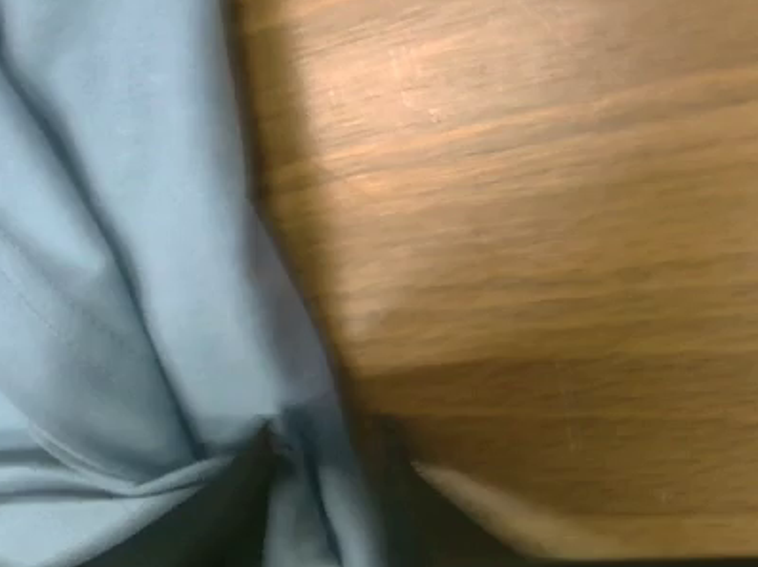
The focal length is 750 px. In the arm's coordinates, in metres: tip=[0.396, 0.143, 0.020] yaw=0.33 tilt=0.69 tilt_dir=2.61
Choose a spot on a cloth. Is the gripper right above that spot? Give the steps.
Cloth: at (20, 308)
Where the gripper would land: (324, 431)
Gap right in the image ≈ -0.065 m
Gap up in the image ≈ 0.020 m
Image right, in the arm's axes = (cos(yaw), sin(yaw)) = (cos(0.33), sin(0.33)) = (0.946, 0.324)
Image up, in the arm's axes = (-sin(yaw), cos(yaw)) = (-0.324, 0.946)
Move = gap right * image right + gap up * image up = -0.065 * (0.946, 0.324) + 0.020 * (-0.324, 0.946) = (-0.068, -0.002) m
New position = tip + move = (0.396, 0.143) + (-0.068, -0.002) = (0.328, 0.141) m
Distance to move = sqrt((-0.068)^2 + (-0.002)^2) = 0.068 m
Lined up (within 0.02 m)? 0.068 >= 0.02, so no
